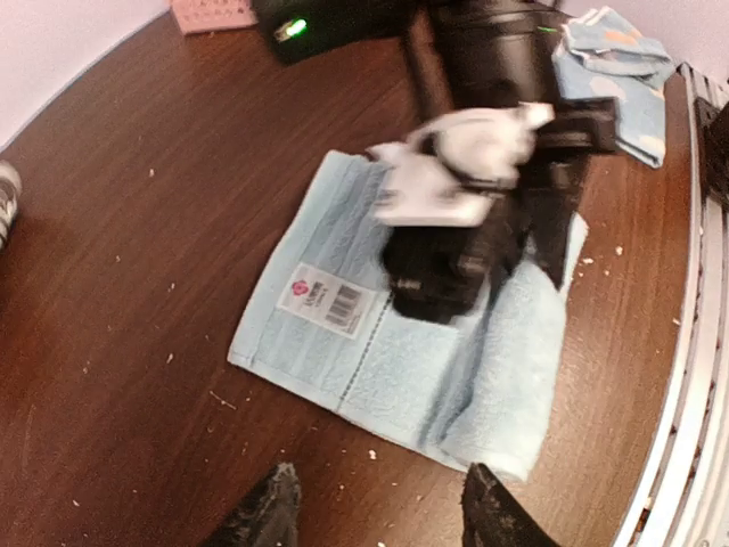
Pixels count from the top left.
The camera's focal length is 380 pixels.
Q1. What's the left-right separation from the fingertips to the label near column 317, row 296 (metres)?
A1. 0.035 m left.

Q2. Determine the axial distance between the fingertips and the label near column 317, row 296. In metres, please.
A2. 0.135 m.

